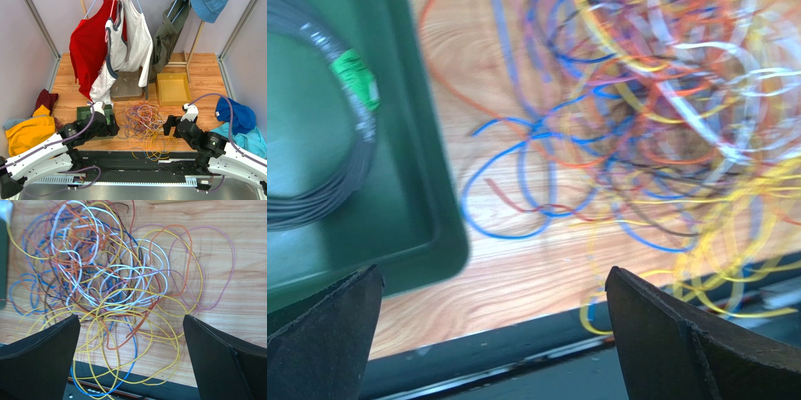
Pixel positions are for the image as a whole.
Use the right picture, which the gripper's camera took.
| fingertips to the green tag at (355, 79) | 5.3 inches |
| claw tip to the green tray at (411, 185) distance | 4.5 inches |
